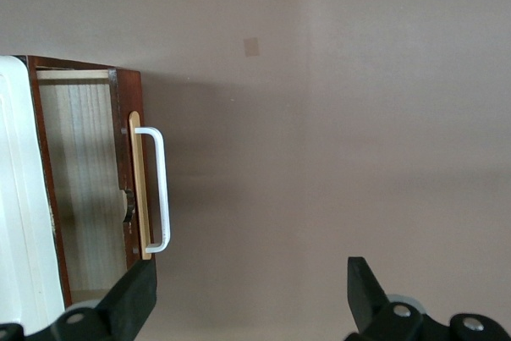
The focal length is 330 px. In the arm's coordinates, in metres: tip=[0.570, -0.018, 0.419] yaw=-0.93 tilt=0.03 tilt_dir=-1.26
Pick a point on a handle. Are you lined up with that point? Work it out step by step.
Handle: pixel (162, 189)
Going straight down, the gripper lands at: (257, 130)
Error right in the picture ≈ -0.124 m
Error up in the picture ≈ -0.054 m
Picture right, in the arm's axes = (cos(yaw), sin(yaw)) = (cos(-0.93), sin(-0.93)) = (0.598, -0.802)
Picture up, in the arm's axes = (-sin(yaw), cos(yaw)) = (0.802, 0.598)
Move = error right × picture right + error up × picture up = -0.124 × (0.598, -0.802) + (-0.054) × (0.802, 0.598) = (-0.117, 0.067) m
New position = tip + move = (0.570, -0.018) + (-0.117, 0.067) = (0.453, 0.049) m
Distance to move = √((-0.117)² + 0.067²) = 0.135 m
Lined up (within 0.02 m)? 0.135 ≥ 0.02, so no
